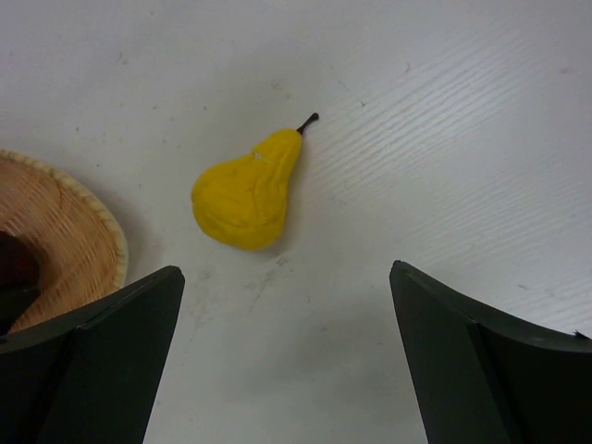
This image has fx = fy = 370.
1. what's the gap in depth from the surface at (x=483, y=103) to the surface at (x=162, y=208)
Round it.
0.07m more distance.
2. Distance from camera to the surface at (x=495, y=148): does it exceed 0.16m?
Yes.
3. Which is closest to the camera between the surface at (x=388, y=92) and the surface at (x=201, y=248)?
Looks like the surface at (x=388, y=92).
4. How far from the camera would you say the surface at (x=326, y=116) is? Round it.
Looks like 0.26m.
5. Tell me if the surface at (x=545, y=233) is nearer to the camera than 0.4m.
Yes.
